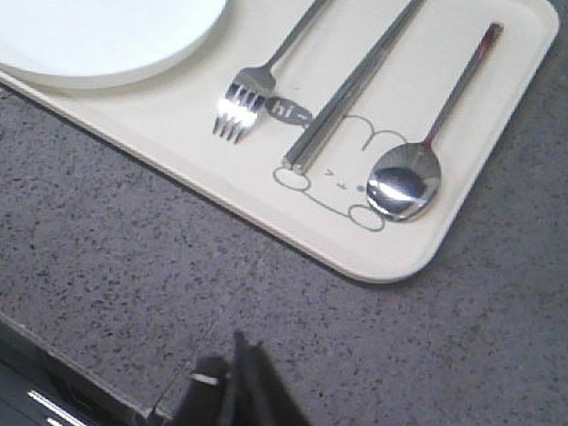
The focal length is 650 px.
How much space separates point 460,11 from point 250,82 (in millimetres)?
169

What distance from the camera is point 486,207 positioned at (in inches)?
14.83

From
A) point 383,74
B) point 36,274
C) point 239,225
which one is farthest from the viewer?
point 383,74

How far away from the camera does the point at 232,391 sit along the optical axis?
0.096 m

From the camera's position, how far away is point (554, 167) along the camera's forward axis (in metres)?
0.398

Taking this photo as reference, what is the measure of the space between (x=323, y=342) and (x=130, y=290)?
99mm

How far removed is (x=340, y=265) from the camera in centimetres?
33.0

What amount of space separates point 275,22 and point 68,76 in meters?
0.144

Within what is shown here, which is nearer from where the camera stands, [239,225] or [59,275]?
[59,275]

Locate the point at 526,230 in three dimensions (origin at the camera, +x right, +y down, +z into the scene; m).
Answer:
(0.130, 0.010, 0.371)

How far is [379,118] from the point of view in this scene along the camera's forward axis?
403 millimetres

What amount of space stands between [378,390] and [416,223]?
9.7 cm

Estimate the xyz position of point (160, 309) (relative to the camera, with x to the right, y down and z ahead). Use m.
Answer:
(-0.061, 0.047, 0.320)

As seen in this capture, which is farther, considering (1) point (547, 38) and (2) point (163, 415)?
(1) point (547, 38)

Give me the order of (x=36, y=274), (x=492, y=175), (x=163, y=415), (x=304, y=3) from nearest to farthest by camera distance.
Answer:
(x=163, y=415)
(x=36, y=274)
(x=492, y=175)
(x=304, y=3)

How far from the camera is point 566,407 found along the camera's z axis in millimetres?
318

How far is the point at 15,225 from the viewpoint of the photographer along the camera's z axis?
1.102 feet

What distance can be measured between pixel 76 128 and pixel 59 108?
16 millimetres

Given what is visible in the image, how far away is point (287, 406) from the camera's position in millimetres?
92

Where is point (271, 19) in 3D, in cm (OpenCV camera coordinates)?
(-0.9, -12.8, 43.9)

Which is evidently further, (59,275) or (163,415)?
(59,275)

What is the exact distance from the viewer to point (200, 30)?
0.411 m

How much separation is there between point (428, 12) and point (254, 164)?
179mm
